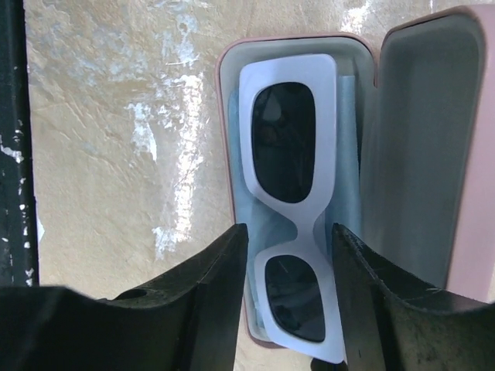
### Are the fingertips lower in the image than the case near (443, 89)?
yes

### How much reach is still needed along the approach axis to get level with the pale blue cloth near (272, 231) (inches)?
~0.5 in

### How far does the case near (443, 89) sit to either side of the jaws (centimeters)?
4.3 cm right

